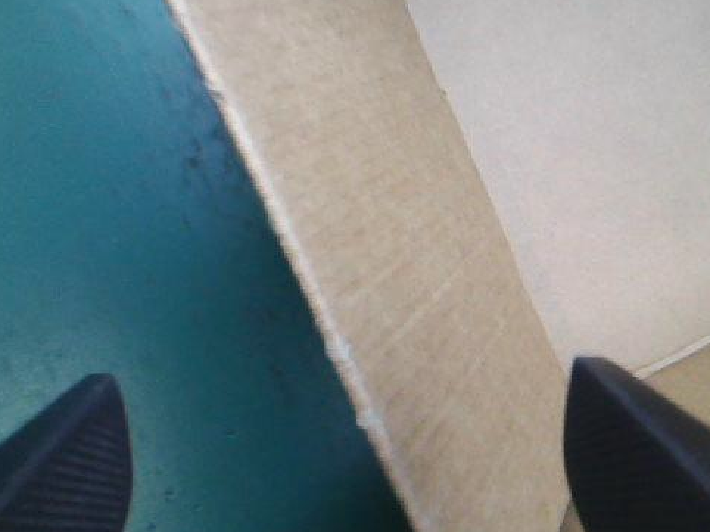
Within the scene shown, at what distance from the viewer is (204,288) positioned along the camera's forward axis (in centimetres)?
25.3

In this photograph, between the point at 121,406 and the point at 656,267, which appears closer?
the point at 121,406

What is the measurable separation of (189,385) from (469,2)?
0.163 meters

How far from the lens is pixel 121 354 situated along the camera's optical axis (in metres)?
0.254

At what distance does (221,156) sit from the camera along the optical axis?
24.7 centimetres

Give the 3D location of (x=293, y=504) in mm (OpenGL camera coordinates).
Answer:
(-22, -84, -264)

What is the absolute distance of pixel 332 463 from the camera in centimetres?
26.3

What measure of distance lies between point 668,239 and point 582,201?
0.033m

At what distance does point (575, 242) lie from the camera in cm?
25.6

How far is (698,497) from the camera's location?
0.082 m

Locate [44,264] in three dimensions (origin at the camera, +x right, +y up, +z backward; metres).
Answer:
(-0.106, 0.001, -0.249)

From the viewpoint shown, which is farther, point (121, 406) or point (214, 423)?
point (214, 423)

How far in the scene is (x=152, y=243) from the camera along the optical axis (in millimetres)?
250

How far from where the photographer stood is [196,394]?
0.257m

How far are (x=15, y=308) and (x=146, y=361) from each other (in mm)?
48

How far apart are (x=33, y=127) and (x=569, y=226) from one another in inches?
7.33

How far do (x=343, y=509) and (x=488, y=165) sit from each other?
0.432 feet

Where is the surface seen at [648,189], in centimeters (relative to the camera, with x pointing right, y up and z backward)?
(10.2, 2.7, -25.5)

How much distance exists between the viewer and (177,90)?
0.244m
